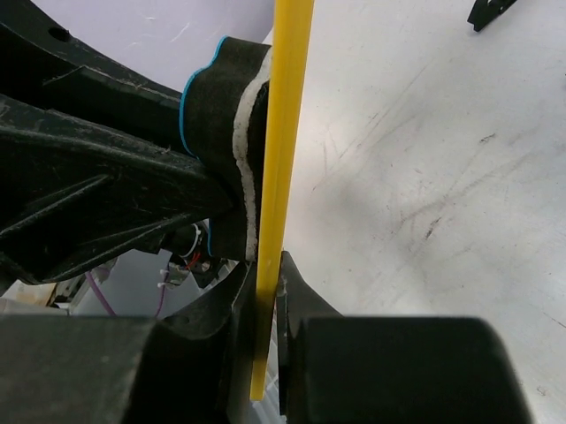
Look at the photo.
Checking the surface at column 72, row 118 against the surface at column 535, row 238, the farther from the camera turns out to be the surface at column 535, row 238.
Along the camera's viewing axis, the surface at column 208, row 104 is eight centimetres out.
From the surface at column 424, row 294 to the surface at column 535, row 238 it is eleven centimetres.
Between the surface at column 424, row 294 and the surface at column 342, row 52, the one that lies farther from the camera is the surface at column 342, row 52.
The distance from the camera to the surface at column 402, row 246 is thirty-eight centimetres.
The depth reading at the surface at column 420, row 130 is forty-two centimetres.
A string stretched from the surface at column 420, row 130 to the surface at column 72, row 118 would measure forty centimetres.
